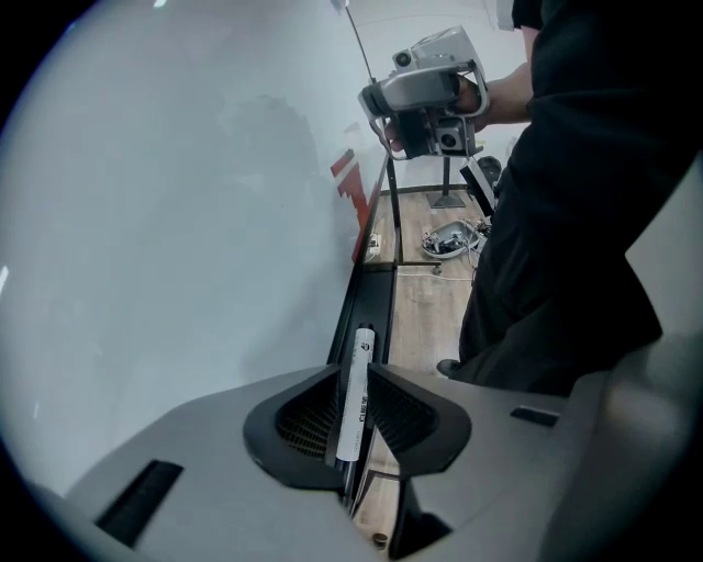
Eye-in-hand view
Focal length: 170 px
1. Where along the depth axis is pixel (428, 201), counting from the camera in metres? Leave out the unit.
1.630
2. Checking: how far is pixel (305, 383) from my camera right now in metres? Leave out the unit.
0.076
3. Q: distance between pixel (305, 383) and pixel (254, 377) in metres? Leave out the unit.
0.026
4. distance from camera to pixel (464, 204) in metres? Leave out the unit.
1.409
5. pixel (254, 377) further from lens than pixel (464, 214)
no
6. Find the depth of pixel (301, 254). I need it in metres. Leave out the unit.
0.102
